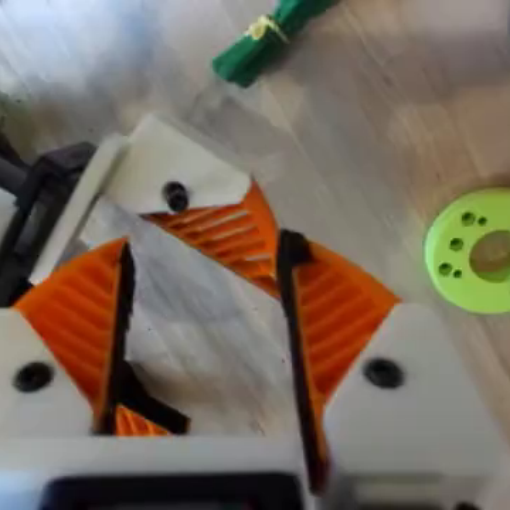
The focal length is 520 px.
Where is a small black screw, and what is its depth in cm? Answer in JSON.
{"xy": [34, 376], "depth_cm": 12.2}
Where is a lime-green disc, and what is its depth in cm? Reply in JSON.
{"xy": [493, 211], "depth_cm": 34.6}
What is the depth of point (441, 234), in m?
0.355
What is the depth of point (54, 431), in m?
0.107
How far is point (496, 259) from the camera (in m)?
0.368
